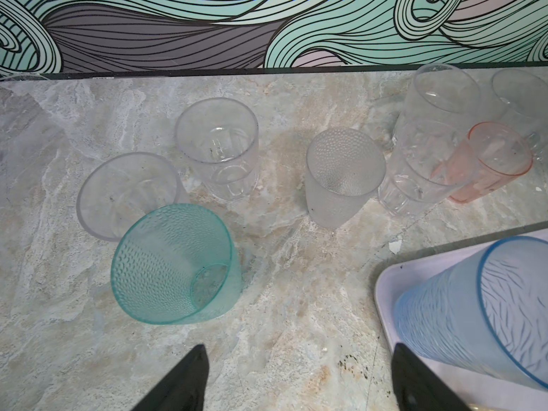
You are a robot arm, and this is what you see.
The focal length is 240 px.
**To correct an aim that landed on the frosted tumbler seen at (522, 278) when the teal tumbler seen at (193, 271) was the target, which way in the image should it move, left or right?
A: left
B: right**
A

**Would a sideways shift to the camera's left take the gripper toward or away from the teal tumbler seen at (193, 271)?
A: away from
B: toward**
B

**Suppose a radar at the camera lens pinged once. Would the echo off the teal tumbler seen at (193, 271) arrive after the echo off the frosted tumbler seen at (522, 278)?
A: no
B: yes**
B

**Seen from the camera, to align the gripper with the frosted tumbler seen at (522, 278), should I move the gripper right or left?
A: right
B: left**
A

